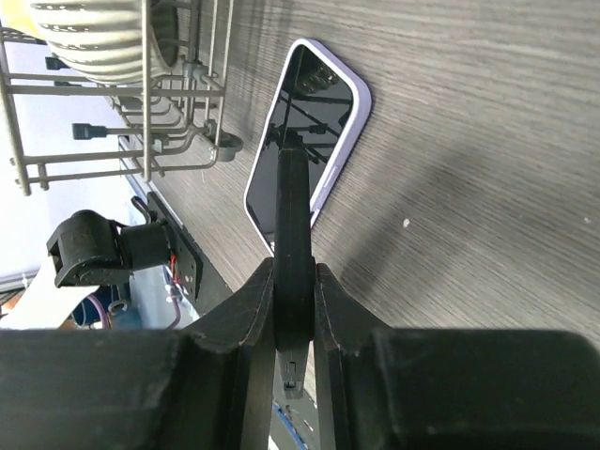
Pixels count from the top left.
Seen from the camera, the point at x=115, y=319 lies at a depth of 779 mm.
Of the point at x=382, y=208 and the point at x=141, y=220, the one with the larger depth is the point at x=141, y=220.
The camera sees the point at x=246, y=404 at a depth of 61 mm.
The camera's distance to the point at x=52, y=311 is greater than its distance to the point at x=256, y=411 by 414 mm.
